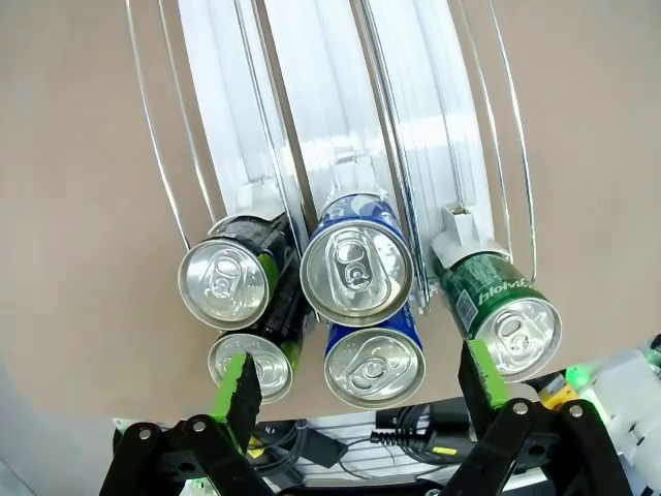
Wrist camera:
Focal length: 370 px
does the point at [239, 172] sit closer to the lens than the point at [505, 343] does
Return a boolean.
Answer: false
From where this photo was taken, how far away is the point at [427, 292] in meters? A rough figure will do. Just the number.
Answer: 0.32
please estimate depth for the point at [637, 292]
(Unit: meters) A rough figure will do. Just the number.
Answer: 0.30
Not the pixel distance, the real one: how far is the point at [427, 292] from the point at [380, 451] in meters? A rough figure will do. Just the number.
Answer: 0.40
What's the length of the vector from the point at [69, 394] to the point at [239, 172] in meters? A rough figure will do. Just the number.
Answer: 0.42
